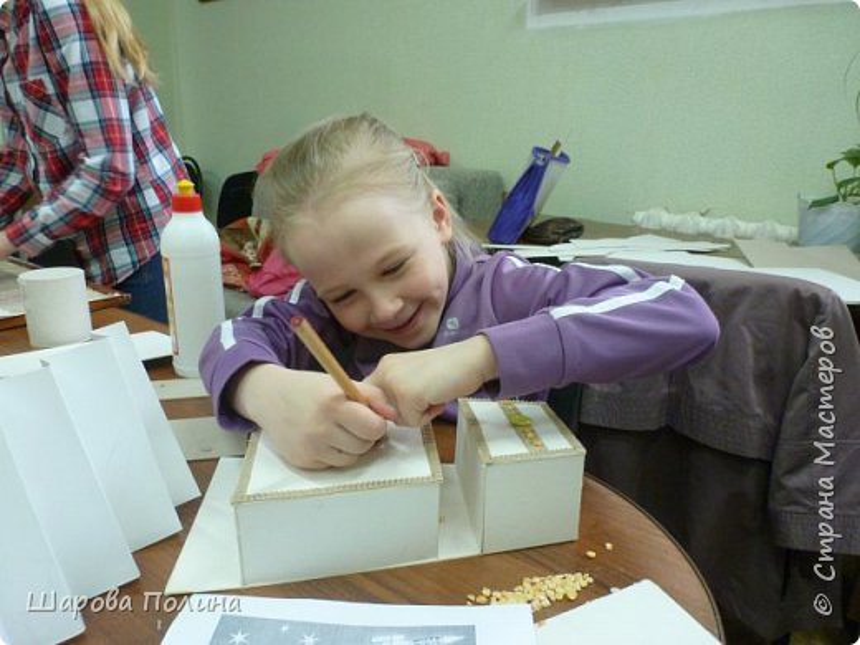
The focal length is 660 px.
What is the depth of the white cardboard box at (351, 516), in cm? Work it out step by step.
Edge pixels: (233, 505), (439, 505)
Physical size ≈ 15.6 cm
Size in the image = 439 − 233 = 206 px
Depth = focal length × physical size / size in the image = 660 × 15.6 / 206 = 50.0 cm
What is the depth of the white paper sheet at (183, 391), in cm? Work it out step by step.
Edge pixels: (155, 391), (204, 386)
Physical size ≈ 6.2 cm
Size in the image = √((204 − 155)² + (391 − 386)²) = 49 px
Depth = focal length × physical size / size in the image = 660 × 6.2 / 49 = 83.5 cm
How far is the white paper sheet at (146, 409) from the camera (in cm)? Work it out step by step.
Edge pixels: (107, 325), (191, 501)
Physical size ≈ 17.3 cm
Size in the image = √((191 − 107)² + (501 − 325)²) = 195 px
Depth = focal length × physical size / size in the image = 660 × 17.3 / 195 = 58.6 cm
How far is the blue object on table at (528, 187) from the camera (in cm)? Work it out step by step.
Edge pixels: (559, 141), (498, 244)
Physical size ≈ 30.4 cm
Size in the image = √((559 − 498)² + (244 − 141)²) = 120 px
Depth = focal length × physical size / size in the image = 660 × 30.4 / 120 = 167.2 cm
